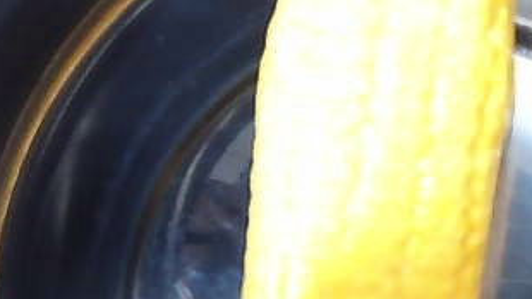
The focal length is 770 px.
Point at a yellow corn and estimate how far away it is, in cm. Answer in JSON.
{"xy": [383, 102], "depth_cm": 11.2}
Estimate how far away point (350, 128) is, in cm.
11.2
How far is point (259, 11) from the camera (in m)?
0.17
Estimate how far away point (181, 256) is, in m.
0.19
